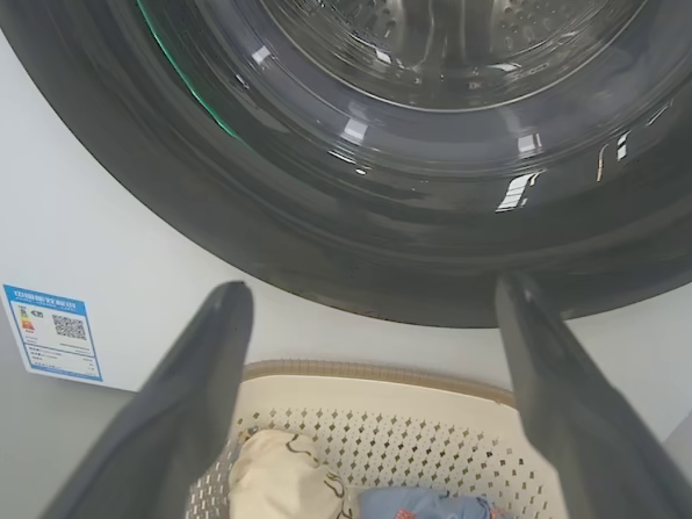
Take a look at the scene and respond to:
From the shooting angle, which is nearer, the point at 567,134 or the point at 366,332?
the point at 567,134

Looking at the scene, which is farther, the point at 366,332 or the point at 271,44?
the point at 366,332

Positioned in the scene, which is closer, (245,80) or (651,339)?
(245,80)

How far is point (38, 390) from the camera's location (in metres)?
0.564

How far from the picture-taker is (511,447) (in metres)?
0.470

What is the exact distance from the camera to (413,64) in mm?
353

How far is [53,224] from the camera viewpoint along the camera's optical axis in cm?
42.5

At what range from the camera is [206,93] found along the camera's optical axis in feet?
1.082

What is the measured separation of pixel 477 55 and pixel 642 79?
9.7cm

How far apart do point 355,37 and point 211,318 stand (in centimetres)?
29.4

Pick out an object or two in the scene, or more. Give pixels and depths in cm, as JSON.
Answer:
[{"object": "blue label", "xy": [52, 333], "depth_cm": 50.5}]

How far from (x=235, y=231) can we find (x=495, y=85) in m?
0.188

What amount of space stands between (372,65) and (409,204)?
0.301ft

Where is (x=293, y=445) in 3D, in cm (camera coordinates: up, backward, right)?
(-14.3, -44.8, -3.9)

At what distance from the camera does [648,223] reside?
1.038 ft

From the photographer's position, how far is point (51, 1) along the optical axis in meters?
0.295

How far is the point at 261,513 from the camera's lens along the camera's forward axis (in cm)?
40.3

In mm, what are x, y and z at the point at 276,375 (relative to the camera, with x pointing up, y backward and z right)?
(-90, -452, -52)
